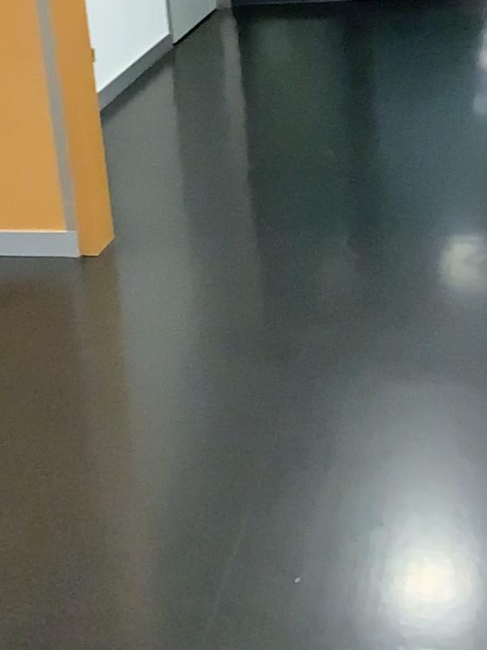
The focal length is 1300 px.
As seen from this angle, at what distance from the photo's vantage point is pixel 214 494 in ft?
8.62

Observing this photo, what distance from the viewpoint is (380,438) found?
277cm

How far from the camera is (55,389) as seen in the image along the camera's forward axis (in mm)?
3096

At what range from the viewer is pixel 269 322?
3.34 m
